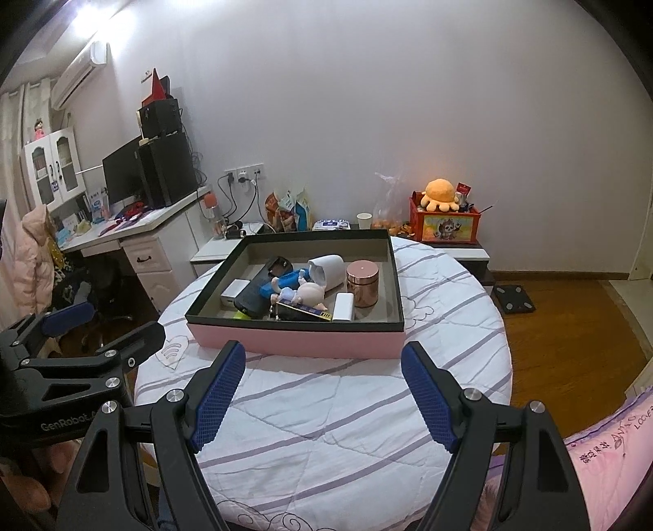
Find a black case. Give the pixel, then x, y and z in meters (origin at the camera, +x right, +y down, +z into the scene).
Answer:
[252, 295], at (-0.103, 0.024, 0.367)

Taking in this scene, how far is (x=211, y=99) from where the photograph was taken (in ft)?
3.404

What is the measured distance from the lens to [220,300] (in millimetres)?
395

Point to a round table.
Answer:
[326, 424]

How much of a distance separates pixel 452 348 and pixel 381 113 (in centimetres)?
116.6

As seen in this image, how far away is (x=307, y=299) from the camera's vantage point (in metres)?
0.345

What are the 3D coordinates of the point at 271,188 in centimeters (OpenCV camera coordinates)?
(-28.4, -50.9, 132.8)

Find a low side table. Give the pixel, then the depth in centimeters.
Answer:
(449, 244), 109.7 centimeters

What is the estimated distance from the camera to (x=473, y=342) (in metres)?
0.277

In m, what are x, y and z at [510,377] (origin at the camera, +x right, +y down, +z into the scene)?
(0.234, 0.121, 0.230)

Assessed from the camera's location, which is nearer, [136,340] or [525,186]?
[136,340]

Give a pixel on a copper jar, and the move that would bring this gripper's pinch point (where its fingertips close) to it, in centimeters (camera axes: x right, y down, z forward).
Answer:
(362,282), offset (5.4, -3.2, 20.8)

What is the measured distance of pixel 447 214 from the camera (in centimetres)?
101.7

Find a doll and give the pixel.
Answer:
(305, 293)

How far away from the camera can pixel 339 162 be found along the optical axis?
3.910 feet

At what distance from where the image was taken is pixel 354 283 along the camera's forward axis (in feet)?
1.126

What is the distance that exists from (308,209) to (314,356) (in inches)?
43.49

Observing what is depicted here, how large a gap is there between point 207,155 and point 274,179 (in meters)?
0.453

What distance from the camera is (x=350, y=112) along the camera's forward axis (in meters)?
1.035

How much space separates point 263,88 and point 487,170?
4.148ft

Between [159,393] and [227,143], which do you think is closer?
[159,393]
